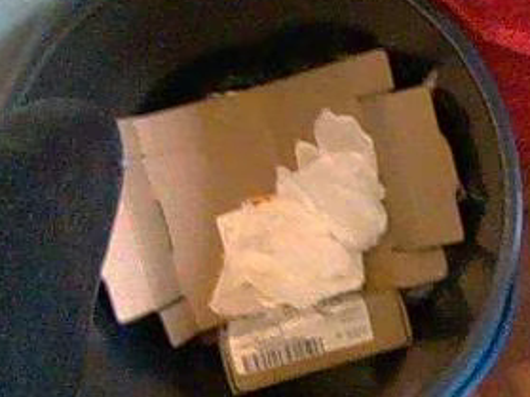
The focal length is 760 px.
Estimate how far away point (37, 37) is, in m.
0.44
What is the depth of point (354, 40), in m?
0.47
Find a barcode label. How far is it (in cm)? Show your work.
Location: (263, 342)
Edge pixels: (228, 351), (369, 319)
Apparent size = sqrt((369 - 228)^2 + (351 - 319)^2) = 145 px
Actual size: about 9.6 cm
Distance from the camera = focal length * actual size / apparent size = 760 * 9.6 / 145 = 50.3 cm
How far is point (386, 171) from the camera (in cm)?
48.7
